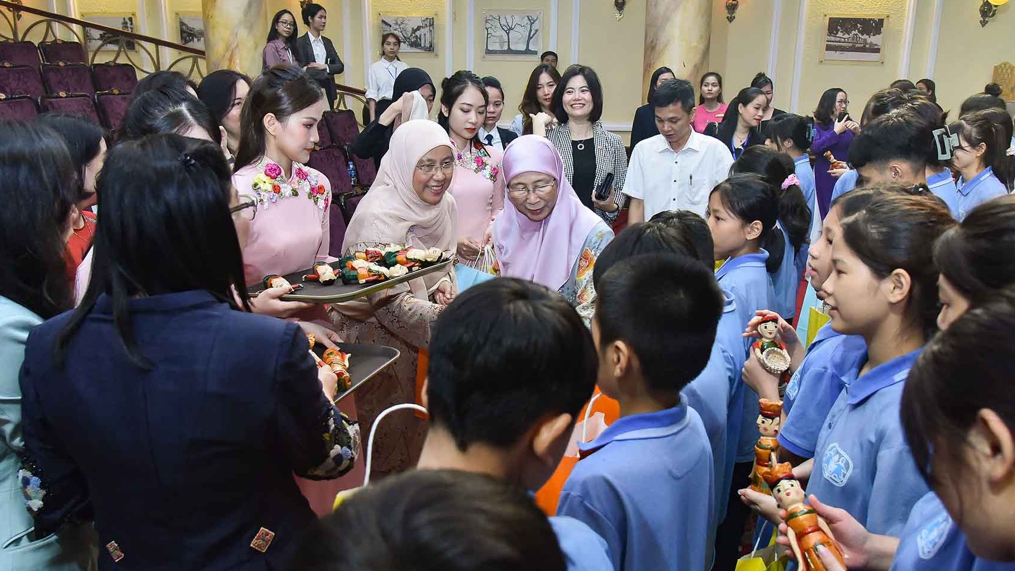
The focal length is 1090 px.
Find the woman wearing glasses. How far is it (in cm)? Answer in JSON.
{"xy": [411, 303], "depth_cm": 279.6}
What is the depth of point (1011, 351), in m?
1.20
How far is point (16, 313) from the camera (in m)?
1.70
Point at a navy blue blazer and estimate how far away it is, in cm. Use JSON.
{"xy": [176, 447], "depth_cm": 154.7}
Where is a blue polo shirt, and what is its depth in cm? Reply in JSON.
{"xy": [862, 472], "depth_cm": 178.2}
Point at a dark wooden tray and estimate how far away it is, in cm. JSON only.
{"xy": [346, 289], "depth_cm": 246.9}
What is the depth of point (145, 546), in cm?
160.6
